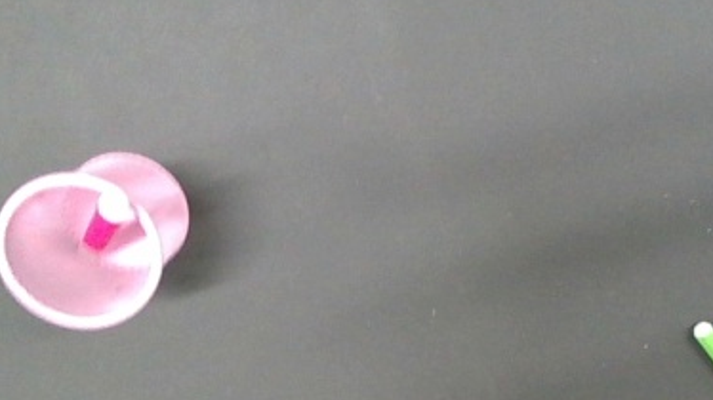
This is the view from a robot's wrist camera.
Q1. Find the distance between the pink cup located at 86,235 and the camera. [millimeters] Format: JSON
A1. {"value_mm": 481}

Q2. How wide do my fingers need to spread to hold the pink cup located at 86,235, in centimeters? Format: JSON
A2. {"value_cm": 11.8}

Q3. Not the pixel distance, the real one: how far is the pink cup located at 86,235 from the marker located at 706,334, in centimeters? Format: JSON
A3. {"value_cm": 45.6}

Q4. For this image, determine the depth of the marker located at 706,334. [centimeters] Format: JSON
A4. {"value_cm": 58.3}

